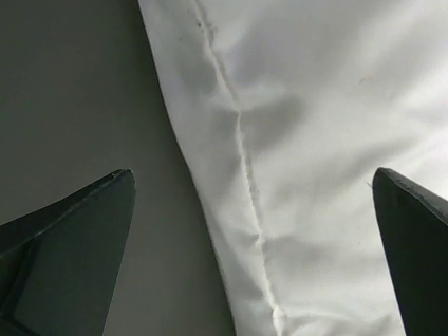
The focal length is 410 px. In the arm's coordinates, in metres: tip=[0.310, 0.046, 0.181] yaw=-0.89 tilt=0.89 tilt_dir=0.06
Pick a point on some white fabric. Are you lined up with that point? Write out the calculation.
White fabric: pixel (348, 23)
Going straight down, the gripper lands at: (114, 118)
Error right in the image ≈ 0.072 m
Error up in the image ≈ 0.057 m
Image right, in the arm's axes = (cos(yaw), sin(yaw)) = (cos(-0.89), sin(-0.89)) = (0.629, -0.777)
Image up, in the arm's axes = (-sin(yaw), cos(yaw)) = (0.777, 0.629)
Move = error right × image right + error up × image up = 0.072 × (0.629, -0.777) + 0.057 × (0.777, 0.629) = (0.090, -0.020) m
New position = tip + move = (0.310, 0.046) + (0.090, -0.020) = (0.400, 0.026) m
Distance to move = √(0.090² + (-0.020)²) = 0.092 m
Lined up (within 0.02 m)? 0.092 ≥ 0.02, so no
